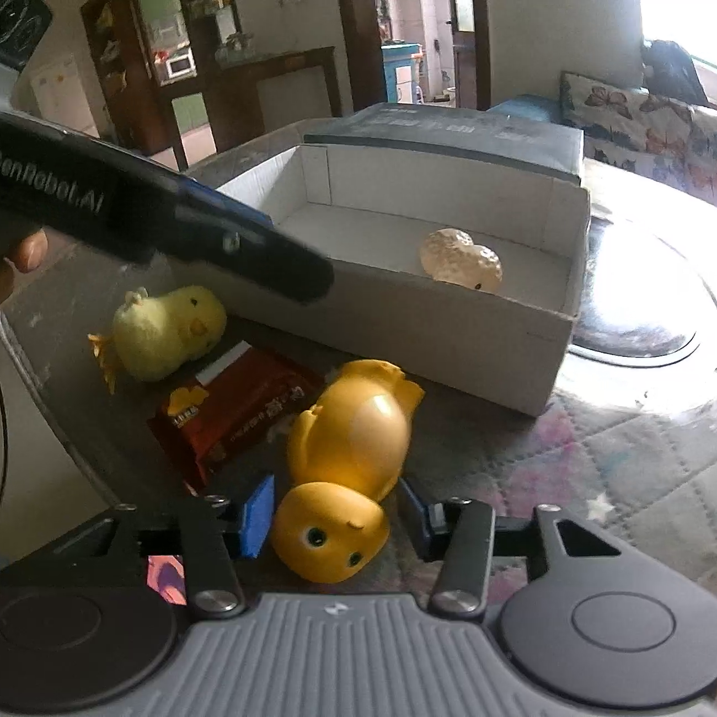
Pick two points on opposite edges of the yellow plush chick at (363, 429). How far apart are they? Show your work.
Real span ≈ 4.0 cm
Endpoints: (303, 412), (409, 442)
Span in pixels = sqrt((409 - 303)^2 + (442 - 412)^2) = 110 px
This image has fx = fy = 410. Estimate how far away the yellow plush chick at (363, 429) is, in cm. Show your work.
Distance = focal length * real span / span in pixels = 410 * 4.0 / 110 = 14.9 cm
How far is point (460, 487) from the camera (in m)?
0.184
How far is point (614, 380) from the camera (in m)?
0.212
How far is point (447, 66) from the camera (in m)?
3.128
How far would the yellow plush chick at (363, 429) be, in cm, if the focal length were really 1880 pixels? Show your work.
Distance = focal length * real span / span in pixels = 1880 * 4.0 / 110 = 68.4 cm
